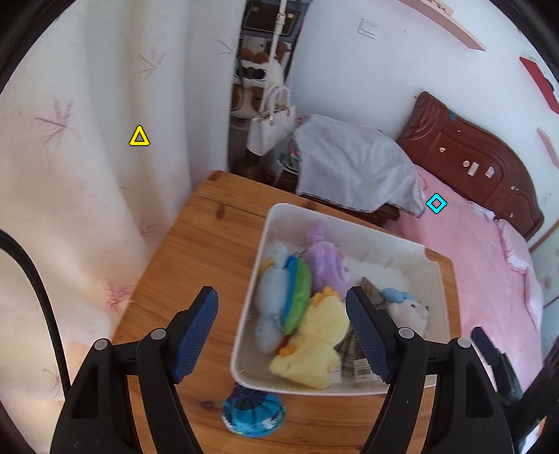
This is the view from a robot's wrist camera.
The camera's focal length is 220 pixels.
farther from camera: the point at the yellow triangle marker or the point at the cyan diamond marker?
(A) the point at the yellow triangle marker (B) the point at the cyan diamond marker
(B)

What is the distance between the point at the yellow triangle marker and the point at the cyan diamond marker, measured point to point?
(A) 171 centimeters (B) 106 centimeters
(B)

